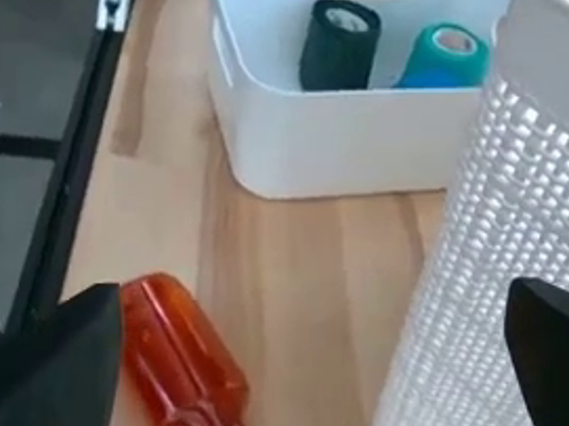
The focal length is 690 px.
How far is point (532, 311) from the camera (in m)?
0.11
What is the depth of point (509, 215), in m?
0.17
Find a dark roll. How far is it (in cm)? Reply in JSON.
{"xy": [339, 45], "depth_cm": 42.5}
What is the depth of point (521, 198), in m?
0.16
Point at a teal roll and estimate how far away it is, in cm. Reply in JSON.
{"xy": [448, 57], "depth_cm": 41.7}
